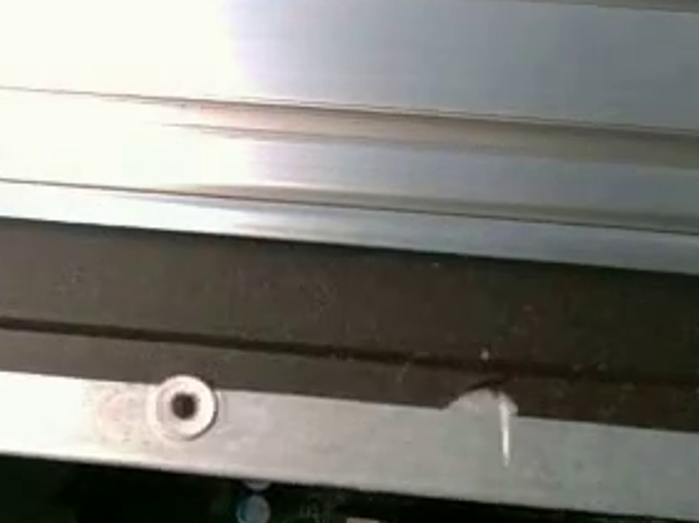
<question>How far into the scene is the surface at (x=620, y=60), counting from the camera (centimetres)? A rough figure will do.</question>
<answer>approx. 24 centimetres</answer>
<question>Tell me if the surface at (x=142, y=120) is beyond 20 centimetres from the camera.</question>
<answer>yes</answer>
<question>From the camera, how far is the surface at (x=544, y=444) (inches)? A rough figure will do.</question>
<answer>approx. 3 inches</answer>
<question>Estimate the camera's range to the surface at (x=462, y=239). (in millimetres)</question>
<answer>approx. 251 millimetres</answer>
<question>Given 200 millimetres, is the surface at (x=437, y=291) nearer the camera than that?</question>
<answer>yes</answer>
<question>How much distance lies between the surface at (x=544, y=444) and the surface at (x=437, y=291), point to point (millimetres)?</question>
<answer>approx. 14 millimetres</answer>
